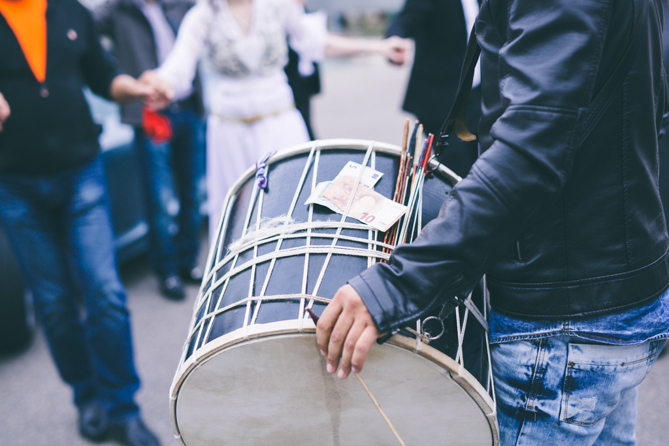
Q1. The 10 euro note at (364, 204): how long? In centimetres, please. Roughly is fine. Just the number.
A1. 13

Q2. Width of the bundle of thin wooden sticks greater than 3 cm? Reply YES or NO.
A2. YES.

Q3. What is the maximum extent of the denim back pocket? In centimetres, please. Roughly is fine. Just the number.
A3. 18

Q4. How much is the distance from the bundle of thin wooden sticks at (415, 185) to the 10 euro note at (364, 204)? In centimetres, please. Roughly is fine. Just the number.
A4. 10

